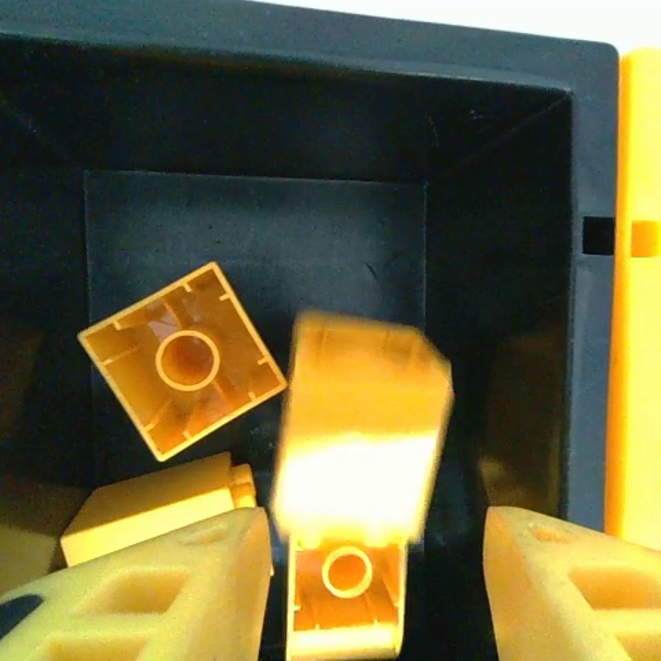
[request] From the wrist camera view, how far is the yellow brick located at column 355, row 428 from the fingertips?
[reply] Around 1.1in.
